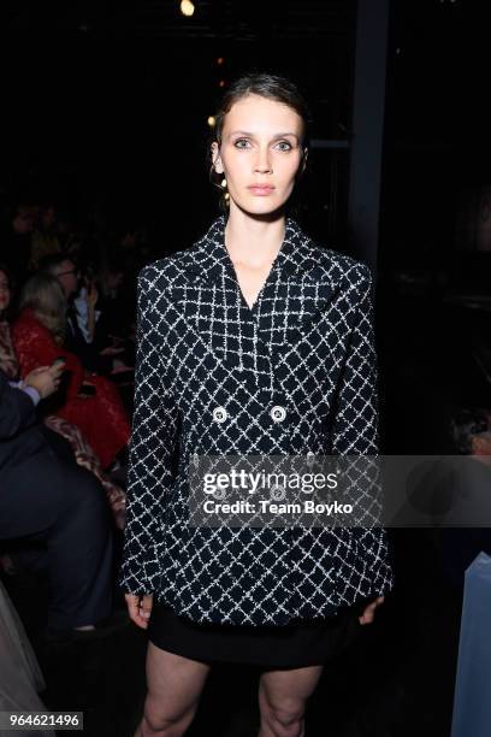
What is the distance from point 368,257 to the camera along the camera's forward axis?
381 cm

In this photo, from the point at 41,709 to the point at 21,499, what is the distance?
2.81 feet

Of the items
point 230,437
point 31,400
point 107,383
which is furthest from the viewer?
point 107,383

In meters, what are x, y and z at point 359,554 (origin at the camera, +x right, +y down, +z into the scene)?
(0.25, 0.41, 1.56)

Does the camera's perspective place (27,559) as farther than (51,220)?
No

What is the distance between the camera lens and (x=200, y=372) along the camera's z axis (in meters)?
1.46

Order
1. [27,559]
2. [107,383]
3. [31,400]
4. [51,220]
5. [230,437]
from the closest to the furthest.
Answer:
[230,437]
[31,400]
[27,559]
[107,383]
[51,220]

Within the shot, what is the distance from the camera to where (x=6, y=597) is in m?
2.24

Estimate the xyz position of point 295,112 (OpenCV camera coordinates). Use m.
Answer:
(0.11, -0.54, 1.48)

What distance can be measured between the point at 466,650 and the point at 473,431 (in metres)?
1.82

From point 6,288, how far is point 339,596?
2.26 metres

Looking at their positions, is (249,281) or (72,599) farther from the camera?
(72,599)

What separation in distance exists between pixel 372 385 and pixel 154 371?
491mm

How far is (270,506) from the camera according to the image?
1.46 meters

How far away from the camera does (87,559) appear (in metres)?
2.93

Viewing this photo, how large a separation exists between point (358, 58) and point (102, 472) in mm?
2447

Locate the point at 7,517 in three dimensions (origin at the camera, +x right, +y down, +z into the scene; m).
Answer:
(-0.92, 0.58, 2.73)

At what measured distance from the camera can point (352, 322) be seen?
151 cm

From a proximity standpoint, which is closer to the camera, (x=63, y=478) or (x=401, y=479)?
(x=63, y=478)

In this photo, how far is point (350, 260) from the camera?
1.54 meters

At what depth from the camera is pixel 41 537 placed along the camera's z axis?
9.53ft

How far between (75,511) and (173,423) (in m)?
1.43

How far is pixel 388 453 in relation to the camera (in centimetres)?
438
